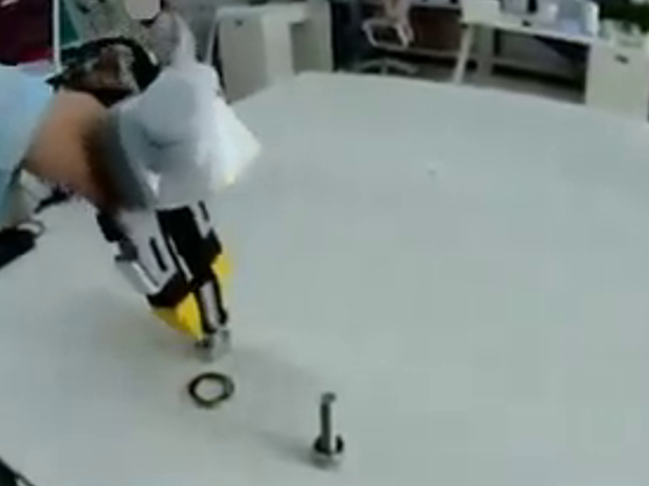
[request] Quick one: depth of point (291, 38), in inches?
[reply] It's roughly 163.1 in from the lens.
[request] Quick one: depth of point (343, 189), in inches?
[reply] It's roughly 25.9 in from the lens.
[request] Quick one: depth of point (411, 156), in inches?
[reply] It's roughly 29.6 in from the lens.
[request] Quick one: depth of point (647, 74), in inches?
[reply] It's roughly 94.2 in from the lens.
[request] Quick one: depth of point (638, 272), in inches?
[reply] It's roughly 18.9 in from the lens.
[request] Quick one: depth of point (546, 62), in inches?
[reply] It's roughly 182.2 in from the lens.
